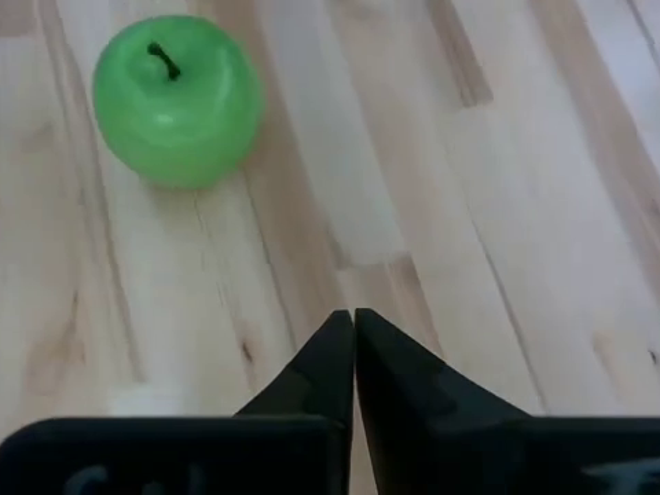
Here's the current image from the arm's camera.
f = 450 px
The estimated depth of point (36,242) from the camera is twenty-three centimetres.
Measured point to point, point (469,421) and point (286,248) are nineteen centimetres apart.
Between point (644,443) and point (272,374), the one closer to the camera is point (644,443).
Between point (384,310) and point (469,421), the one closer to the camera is point (469,421).
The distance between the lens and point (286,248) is twenty-five centimetres.
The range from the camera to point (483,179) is twenty-seven centimetres.
